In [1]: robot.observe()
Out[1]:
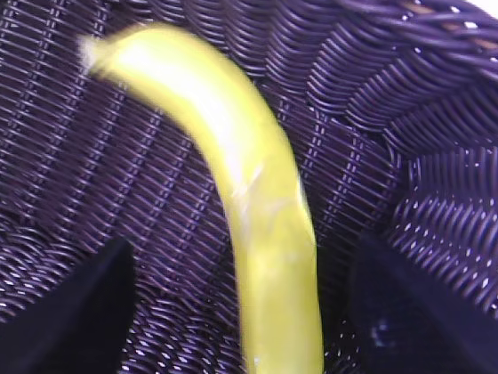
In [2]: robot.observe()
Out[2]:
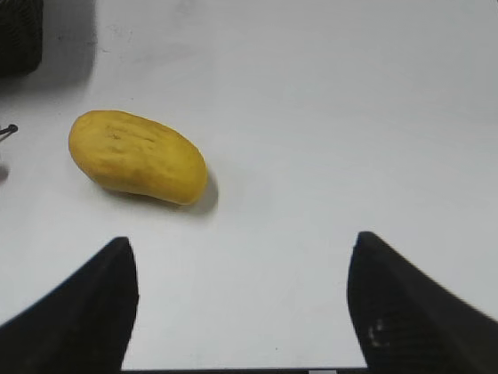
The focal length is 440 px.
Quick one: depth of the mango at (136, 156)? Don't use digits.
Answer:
three hundred fifteen millimetres
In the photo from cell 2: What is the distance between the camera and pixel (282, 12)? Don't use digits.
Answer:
four hundred fifty-six millimetres
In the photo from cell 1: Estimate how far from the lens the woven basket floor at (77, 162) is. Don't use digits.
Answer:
two hundred thirty-five millimetres
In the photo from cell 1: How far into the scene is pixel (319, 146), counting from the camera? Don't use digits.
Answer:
two hundred eleven millimetres
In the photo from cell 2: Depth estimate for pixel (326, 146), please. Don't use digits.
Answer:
three hundred seventy-nine millimetres
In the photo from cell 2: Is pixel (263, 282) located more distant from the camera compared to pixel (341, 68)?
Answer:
no
